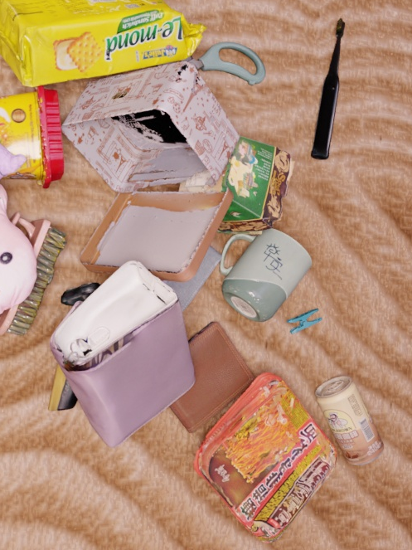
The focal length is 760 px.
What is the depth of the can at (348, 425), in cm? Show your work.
Endpoints: (330, 379), (369, 462)
Actual size ~ 13.1 cm
Size in the image = sqrt((369 - 330)**2 + (462 - 379)**2) = 92 px
Depth = focal length * actual size / size in the image = 760 * 13.1 / 92 = 108.2 cm
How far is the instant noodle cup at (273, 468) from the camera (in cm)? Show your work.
Endpoints: (307, 412), (226, 503)
Actual size ~ 16.1 cm
Size in the image = sqrt((307 - 226)**2 + (503 - 412)**2) = 122 px
Depth = focal length * actual size / size in the image = 760 * 16.1 / 122 = 100.3 cm
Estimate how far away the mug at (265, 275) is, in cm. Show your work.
Endpoints: (287, 234), (231, 307)
Actual size ~ 12.4 cm
Size in the image = sqrt((287 - 231)**2 + (307 - 234)**2) = 92 px
Depth = focal length * actual size / size in the image = 760 * 12.4 / 92 = 102.4 cm
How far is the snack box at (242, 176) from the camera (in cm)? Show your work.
Endpoints: (291, 157), (219, 230)
Actual size ~ 13.2 cm
Size in the image = sqrt((291 - 219)**2 + (230 - 157)**2) = 103 px
Depth = focal length * actual size / size in the image = 760 * 13.2 / 103 = 97.4 cm
